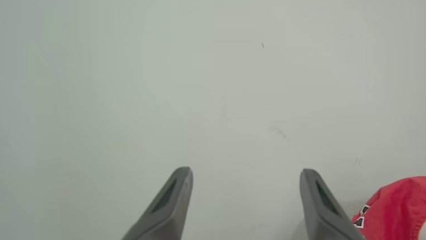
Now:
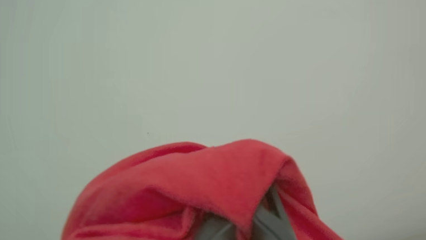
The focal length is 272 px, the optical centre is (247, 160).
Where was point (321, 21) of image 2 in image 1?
out of view
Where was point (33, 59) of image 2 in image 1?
out of view
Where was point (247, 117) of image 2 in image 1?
[379, 12]
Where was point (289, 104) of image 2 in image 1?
out of view
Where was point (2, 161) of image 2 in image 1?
[126, 71]
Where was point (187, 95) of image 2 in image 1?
out of view
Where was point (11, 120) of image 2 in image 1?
[131, 27]
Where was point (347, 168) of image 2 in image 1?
out of view
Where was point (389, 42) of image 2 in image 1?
out of view
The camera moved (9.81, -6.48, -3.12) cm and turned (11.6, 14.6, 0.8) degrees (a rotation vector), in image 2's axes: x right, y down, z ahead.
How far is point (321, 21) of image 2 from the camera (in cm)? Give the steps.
Same point in image 1: out of view, so can't triangulate
Depth ≈ 57.8 cm
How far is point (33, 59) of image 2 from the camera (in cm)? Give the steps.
Same point in image 1: out of view, so can't triangulate
Depth ≈ 46.5 cm
